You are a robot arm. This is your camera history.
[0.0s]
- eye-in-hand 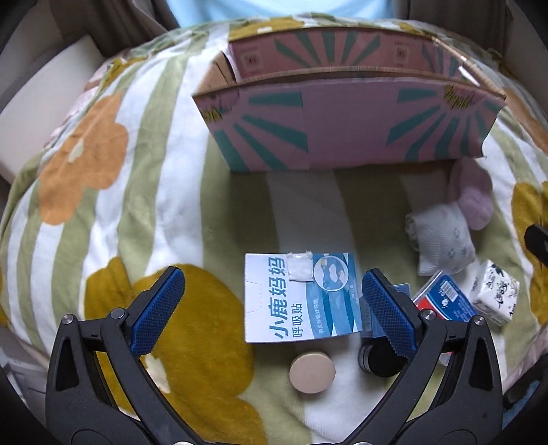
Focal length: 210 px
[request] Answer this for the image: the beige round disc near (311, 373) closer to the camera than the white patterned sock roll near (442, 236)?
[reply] yes
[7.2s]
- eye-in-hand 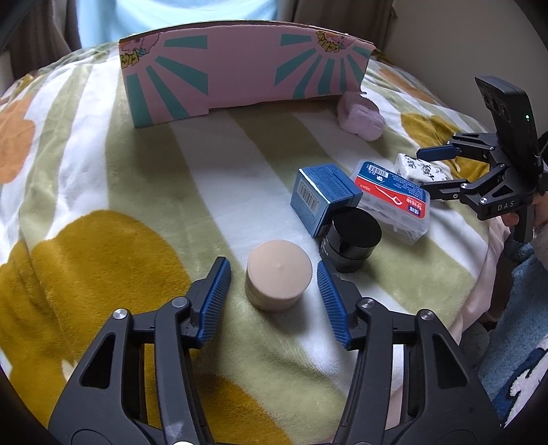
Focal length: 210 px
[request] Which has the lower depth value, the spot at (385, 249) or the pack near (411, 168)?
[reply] The nearer one is the spot at (385, 249).
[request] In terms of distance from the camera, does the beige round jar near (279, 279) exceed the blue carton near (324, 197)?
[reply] no
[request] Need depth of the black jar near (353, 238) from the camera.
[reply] 11.8 centimeters, roughly.
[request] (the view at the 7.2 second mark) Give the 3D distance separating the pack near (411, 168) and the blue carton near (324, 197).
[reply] I'd say 12.6 centimeters.
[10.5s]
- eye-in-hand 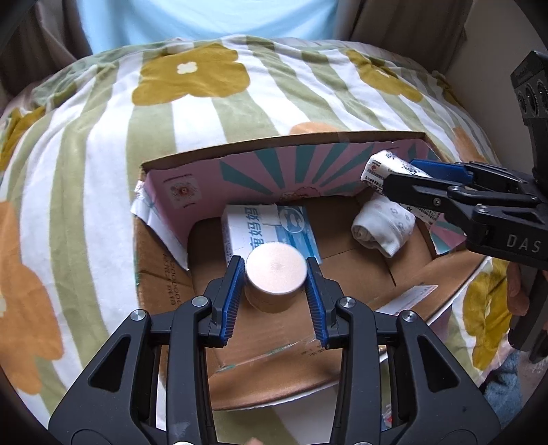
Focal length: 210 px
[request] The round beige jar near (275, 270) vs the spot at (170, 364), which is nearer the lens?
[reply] It's the spot at (170, 364).
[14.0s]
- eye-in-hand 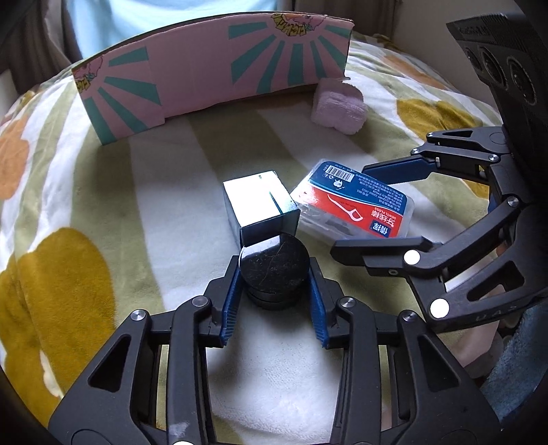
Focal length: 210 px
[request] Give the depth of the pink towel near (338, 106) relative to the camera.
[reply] Its depth is about 17.3 centimeters.
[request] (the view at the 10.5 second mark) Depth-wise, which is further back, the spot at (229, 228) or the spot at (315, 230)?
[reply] The spot at (315, 230) is further away.
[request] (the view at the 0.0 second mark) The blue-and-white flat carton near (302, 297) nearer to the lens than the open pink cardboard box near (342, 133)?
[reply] yes
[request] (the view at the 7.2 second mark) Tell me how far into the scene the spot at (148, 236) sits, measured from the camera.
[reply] It's roughly 12.0 centimeters from the lens.
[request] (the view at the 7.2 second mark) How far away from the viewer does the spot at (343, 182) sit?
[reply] I'd say 14.3 centimeters.
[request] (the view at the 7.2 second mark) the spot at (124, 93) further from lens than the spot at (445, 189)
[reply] yes
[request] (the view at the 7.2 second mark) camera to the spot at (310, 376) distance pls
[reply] I'd say 8.2 centimeters.
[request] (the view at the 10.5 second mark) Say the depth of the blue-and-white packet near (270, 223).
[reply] It's roughly 19.6 centimeters from the lens.
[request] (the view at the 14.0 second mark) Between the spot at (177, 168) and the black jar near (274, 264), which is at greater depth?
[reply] the spot at (177, 168)
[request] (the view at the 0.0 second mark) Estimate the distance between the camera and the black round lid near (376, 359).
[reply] Roughly 11.1 centimeters from the viewpoint.
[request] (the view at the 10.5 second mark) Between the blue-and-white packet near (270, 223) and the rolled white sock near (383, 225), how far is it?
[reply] Looks like 12.2 centimeters.
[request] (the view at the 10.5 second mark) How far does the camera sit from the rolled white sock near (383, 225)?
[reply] About 20.6 centimeters from the camera.
